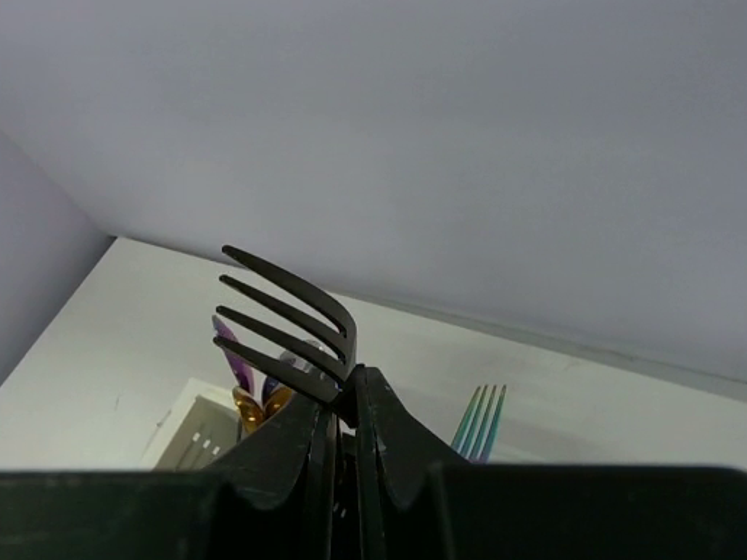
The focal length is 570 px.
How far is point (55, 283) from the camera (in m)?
0.766
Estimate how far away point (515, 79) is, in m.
0.283
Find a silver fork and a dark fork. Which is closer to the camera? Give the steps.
Silver fork: pixel (476, 431), depth ≈ 44.0 cm
Dark fork: pixel (325, 388), depth ≈ 12.4 cm
Compare the depths: 12.4 < 44.0
Closer to the camera: dark fork
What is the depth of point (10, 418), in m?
0.648
